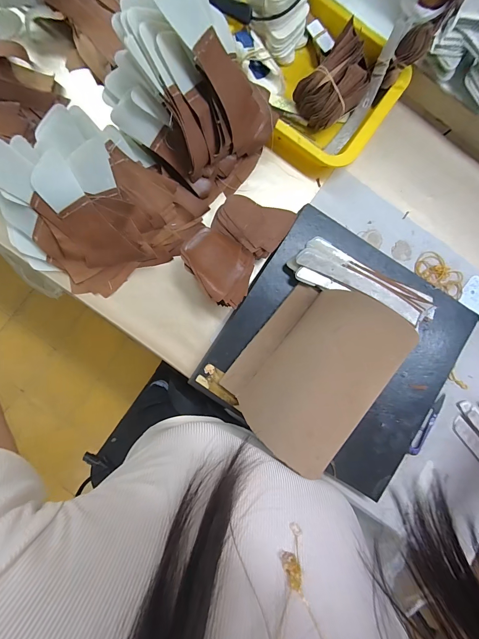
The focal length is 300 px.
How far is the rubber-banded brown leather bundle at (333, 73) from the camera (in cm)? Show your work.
Edges: (363, 41), (300, 117)
Actual size ~ 13.4 cm
Size in pixels = sqrt((363 - 300)**2 + (117 - 41)**2) = 99 px
Depth = focal length * actual size / size in pixels = 300 * 13.4 / 99 = 40.6 cm
